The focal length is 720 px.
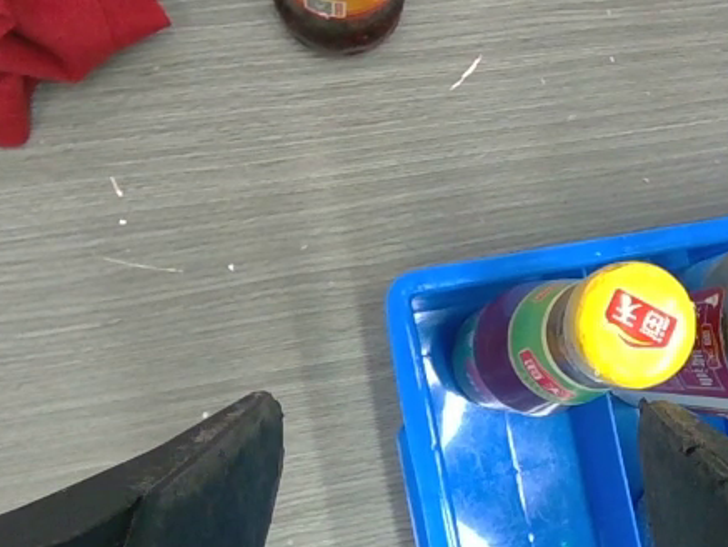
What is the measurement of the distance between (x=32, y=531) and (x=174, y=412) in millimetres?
288

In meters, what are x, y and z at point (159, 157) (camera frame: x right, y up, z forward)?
(-0.099, 0.057, 0.378)

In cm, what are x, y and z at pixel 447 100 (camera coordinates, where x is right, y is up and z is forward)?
(4.6, 9.1, 38.7)

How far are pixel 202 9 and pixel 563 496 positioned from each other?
0.31m

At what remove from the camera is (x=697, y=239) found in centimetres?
28.9

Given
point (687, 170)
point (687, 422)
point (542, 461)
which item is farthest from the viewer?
point (687, 170)

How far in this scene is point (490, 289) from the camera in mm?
303

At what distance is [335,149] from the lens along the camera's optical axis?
15.01 inches

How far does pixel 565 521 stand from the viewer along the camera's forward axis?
0.35m

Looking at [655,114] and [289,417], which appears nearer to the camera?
[289,417]

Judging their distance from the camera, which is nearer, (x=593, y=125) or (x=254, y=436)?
(x=254, y=436)

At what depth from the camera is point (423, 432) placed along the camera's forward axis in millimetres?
280

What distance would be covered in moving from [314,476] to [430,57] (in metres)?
0.23

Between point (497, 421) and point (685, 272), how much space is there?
0.13 meters

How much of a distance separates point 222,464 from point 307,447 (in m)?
0.25

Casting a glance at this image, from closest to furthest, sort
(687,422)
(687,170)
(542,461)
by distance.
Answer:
(687,422) → (542,461) → (687,170)

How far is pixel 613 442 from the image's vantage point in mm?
322

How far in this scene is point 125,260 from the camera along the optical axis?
1.215 feet

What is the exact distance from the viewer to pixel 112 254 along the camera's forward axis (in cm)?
37.1

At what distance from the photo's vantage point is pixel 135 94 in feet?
1.25

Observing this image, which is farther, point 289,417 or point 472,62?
point 472,62

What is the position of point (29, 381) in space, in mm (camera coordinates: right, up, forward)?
(-155, -51, 361)

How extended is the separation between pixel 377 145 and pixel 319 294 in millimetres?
83
